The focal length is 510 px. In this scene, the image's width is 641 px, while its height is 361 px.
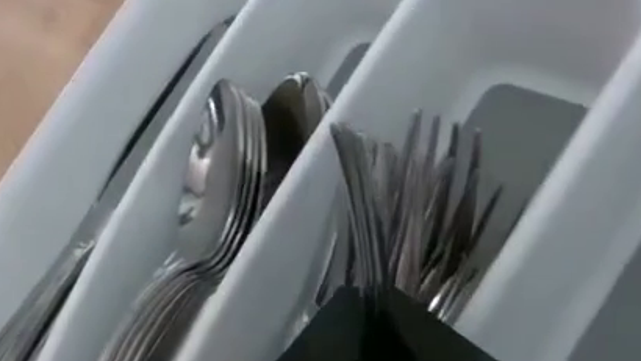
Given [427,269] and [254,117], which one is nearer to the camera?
[427,269]

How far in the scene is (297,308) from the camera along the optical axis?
139 millimetres

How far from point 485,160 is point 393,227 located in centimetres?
3.7

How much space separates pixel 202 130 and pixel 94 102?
0.232 feet

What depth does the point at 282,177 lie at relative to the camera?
14.6 centimetres

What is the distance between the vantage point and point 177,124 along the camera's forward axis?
0.17 meters

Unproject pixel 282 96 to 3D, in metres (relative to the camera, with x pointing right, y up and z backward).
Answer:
(-0.012, 0.025, -0.155)

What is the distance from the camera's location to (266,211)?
13.2cm

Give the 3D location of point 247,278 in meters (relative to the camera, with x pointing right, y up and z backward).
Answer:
(-0.019, -0.026, -0.131)

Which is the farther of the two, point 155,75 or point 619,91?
point 155,75

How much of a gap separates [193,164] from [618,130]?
0.12 meters

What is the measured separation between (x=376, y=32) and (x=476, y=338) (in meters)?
0.12

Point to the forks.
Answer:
[422, 216]

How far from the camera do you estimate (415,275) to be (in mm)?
117

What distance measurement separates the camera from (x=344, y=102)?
0.13 meters

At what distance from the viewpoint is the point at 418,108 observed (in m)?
0.14

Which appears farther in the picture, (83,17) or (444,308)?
(83,17)

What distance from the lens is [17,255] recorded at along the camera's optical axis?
202 millimetres
